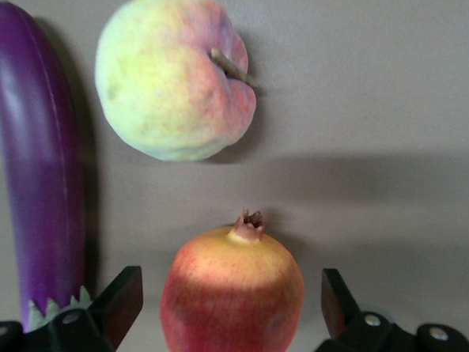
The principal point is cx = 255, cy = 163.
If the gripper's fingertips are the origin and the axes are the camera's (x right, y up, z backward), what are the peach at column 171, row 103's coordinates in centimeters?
(-2.3, 8.4, 4.1)
